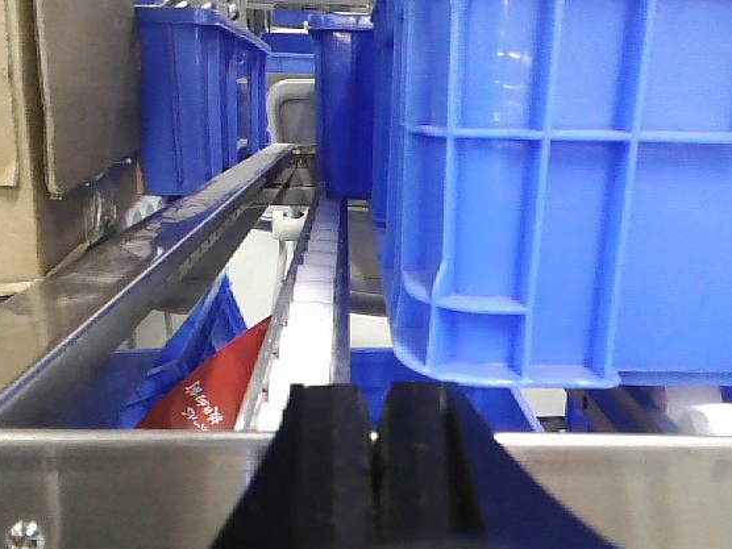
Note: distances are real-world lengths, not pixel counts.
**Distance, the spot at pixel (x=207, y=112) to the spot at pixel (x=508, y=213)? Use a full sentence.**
As the crow flies, the spot at pixel (x=207, y=112) to the spot at pixel (x=508, y=213) is 48.1 centimeters.

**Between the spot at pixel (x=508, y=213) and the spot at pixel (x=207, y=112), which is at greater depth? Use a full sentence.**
Depth comparison of the spot at pixel (x=508, y=213) and the spot at pixel (x=207, y=112): the farther is the spot at pixel (x=207, y=112).

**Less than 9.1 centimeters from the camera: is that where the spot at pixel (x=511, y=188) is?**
no

